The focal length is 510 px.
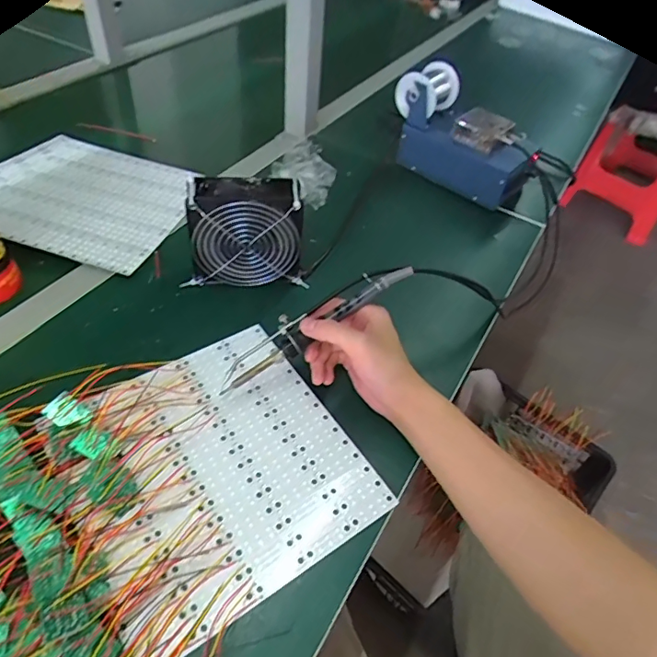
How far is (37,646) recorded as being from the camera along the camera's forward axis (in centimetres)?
33.9

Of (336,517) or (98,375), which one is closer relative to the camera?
(336,517)

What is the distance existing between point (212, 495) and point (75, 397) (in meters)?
0.156

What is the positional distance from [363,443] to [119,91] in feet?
3.055

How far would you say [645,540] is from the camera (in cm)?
126.5

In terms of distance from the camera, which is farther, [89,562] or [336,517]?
[336,517]

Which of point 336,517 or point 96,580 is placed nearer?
point 96,580

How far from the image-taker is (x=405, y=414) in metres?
0.458

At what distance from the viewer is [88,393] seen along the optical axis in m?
0.470

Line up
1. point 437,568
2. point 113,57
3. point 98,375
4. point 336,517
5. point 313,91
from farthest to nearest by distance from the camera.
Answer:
point 437,568 → point 113,57 → point 313,91 → point 98,375 → point 336,517

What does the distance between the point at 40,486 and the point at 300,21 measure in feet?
2.177

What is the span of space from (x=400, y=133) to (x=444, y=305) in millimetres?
324

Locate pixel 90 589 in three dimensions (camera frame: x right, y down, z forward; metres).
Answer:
(-0.167, 0.183, 0.361)

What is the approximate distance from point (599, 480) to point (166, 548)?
1148 millimetres

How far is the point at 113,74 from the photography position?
3.305ft

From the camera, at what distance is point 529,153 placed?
0.721 metres

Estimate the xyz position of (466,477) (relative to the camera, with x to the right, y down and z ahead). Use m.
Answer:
(0.115, 0.123, 0.424)

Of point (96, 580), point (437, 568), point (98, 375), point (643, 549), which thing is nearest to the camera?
point (96, 580)

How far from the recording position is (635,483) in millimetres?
1313

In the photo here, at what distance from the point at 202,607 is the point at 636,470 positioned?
4.206 feet

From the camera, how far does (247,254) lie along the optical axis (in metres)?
0.561

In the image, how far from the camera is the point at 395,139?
0.778 m

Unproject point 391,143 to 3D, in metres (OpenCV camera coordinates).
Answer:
(0.097, -0.284, 0.787)
